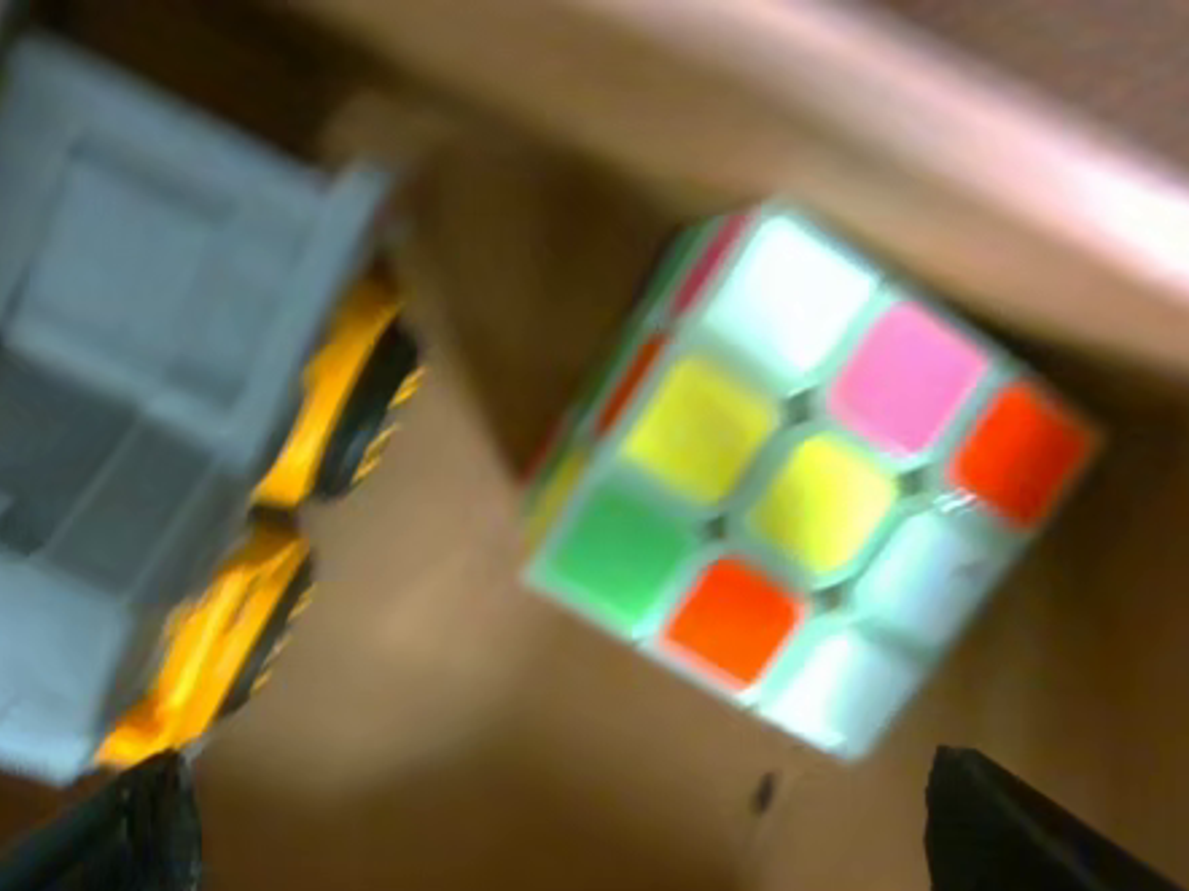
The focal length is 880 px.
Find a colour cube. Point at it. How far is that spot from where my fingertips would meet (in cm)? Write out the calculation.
Where the fingertips would meet: at (536, 802), depth ≈ 9.5 cm
Colour cube: at (811, 467), depth ≈ 11.6 cm
Ahead = object depth - fingertip depth = 11.6 - 9.5 = 2.1 cm
Right of the fingertips ≈ 3.6 cm
Down from the fingertips ≈ -3.7 cm
Distance = sqrt(ahead^2 + right^2 + down^2) = sqrt(2.1^2 + 3.6^2 + (-3.7)^2) = 5.6 cm
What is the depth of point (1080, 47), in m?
0.160
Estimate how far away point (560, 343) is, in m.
0.165
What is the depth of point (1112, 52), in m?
0.160
